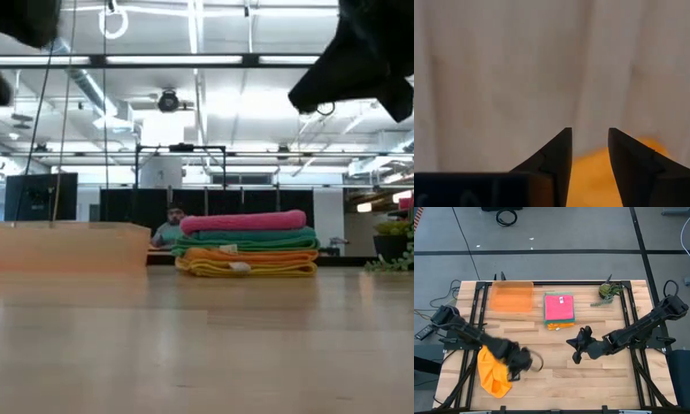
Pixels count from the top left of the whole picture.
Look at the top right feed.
Would you say the orange cloth at pixel (591,181) is less than 6 cm from the gripper's fingertips? Reply YES or NO. NO
